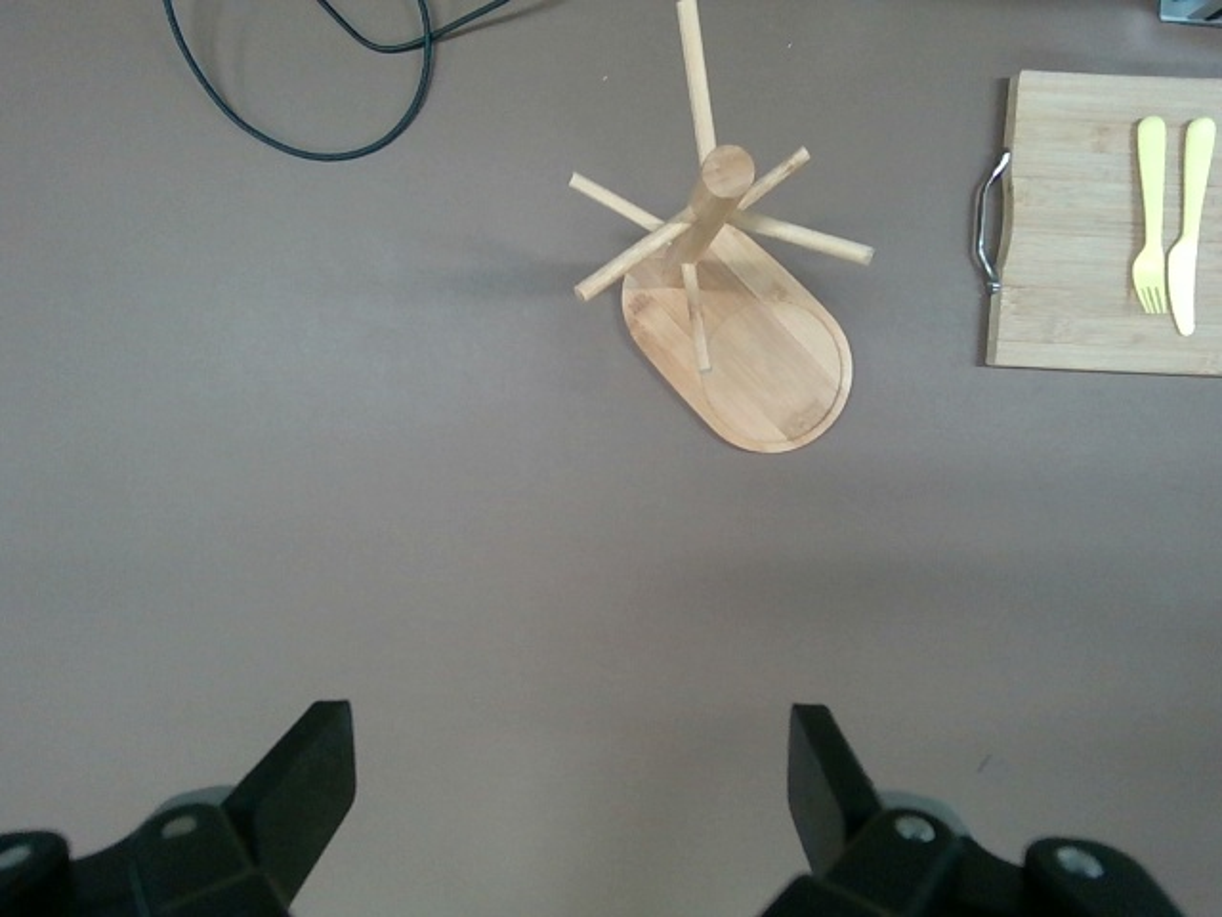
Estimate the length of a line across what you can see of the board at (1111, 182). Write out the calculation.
True span ≈ 23.8 cm
Opposite edges: (1103, 369), (1116, 77)
Apparent span = √((1116 - 1103)² + (369 - 77)²) = 292 px
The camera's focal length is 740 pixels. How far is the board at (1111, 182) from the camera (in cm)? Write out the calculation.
Depth = focal length · true span / apparent span = 740 · 23.8 / 292 = 60.3 cm
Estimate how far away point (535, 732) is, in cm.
66.1
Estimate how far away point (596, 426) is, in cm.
63.7
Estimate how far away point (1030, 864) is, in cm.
9.7
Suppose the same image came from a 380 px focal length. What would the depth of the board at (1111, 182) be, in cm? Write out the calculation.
Depth = focal length · true span / apparent span = 380 · 23.8 / 292 = 31.0 cm
